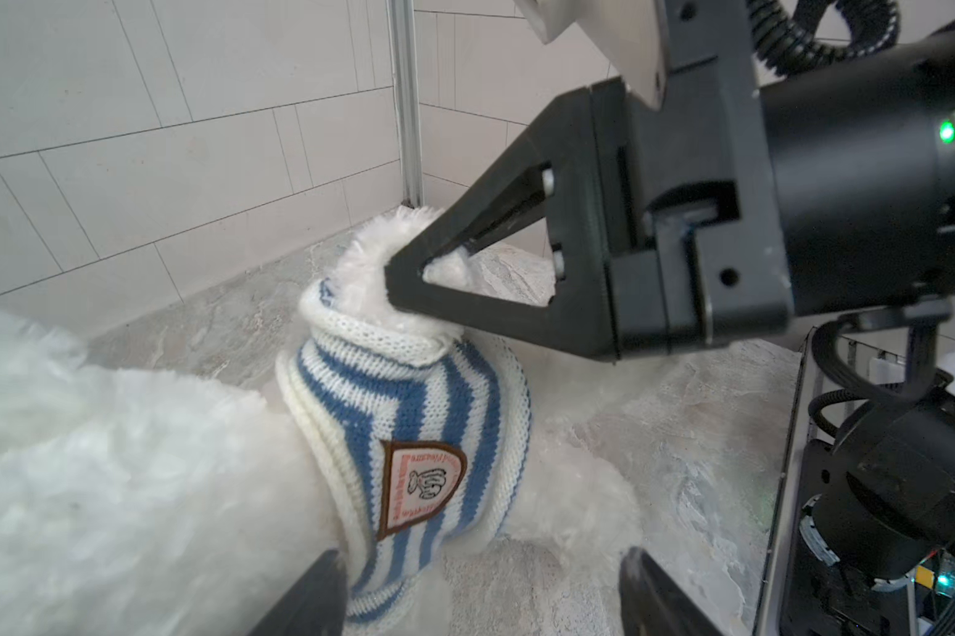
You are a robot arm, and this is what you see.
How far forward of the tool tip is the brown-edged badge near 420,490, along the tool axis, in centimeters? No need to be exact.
4 centimeters in the pointing direction.

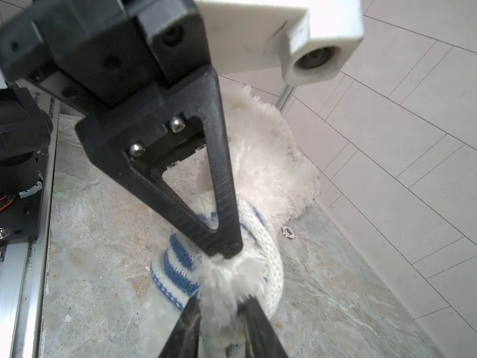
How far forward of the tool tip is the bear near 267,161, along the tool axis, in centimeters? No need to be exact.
8 centimeters in the pointing direction.

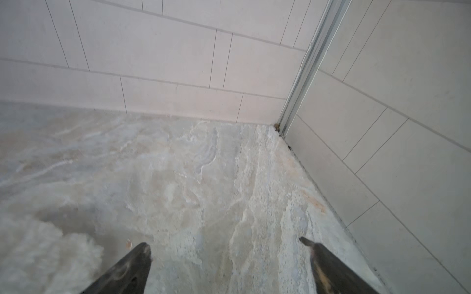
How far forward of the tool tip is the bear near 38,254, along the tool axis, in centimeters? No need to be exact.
6 centimeters in the pointing direction.

